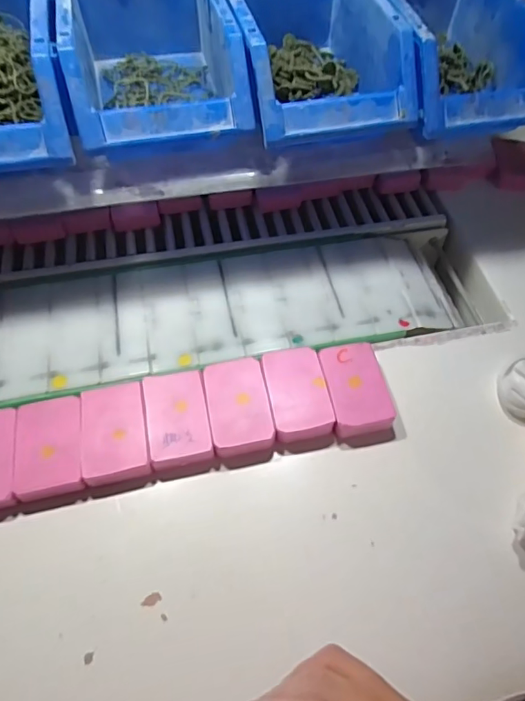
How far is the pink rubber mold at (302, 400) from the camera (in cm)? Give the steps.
Edges: (290, 348), (310, 449)
Actual size ≈ 8.0 cm
Apparent size = √((310 − 290)² + (449 − 348)²) = 103 px
Focal length ≈ 500 px
Depth = focal length × actual size / apparent size = 500 × 8.0 / 103 = 38.8 cm
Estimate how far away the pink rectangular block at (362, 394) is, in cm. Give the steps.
Edges: (348, 344), (370, 444)
Actual size ≈ 8.2 cm
Apparent size = √((370 − 348)² + (444 − 344)²) = 102 px
Depth = focal length × actual size / apparent size = 500 × 8.2 / 102 = 40.2 cm
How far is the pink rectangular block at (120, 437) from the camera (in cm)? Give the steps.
Edges: (106, 387), (118, 490)
Actual size ≈ 7.5 cm
Apparent size = √((118 − 106)² + (490 − 387)²) = 104 px
Depth = focal length × actual size / apparent size = 500 × 7.5 / 104 = 36.1 cm
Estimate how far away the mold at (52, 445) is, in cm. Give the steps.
Edges: (43, 401), (47, 506)
Actual size ≈ 7.5 cm
Apparent size = √((47 − 43)² + (506 − 401)²) = 105 px
Depth = focal length × actual size / apparent size = 500 × 7.5 / 105 = 35.7 cm
